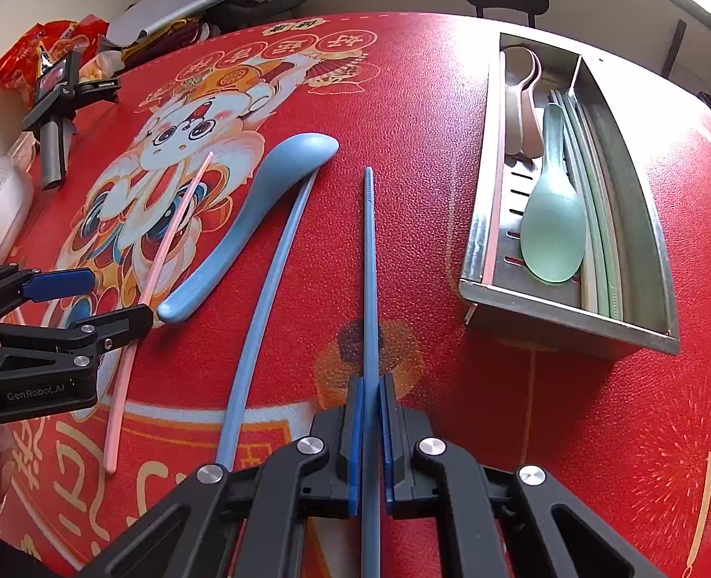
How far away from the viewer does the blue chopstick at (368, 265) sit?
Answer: Depth: 15.7 cm.
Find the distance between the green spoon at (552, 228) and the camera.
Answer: Close to 13.8 cm.
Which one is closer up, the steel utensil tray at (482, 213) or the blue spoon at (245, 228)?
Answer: The steel utensil tray.
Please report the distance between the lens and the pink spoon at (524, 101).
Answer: Estimated at 17.8 cm.
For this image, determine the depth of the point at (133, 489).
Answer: The point at (133, 489) sits about 11.9 cm away.
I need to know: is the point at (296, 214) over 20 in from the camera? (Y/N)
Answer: N
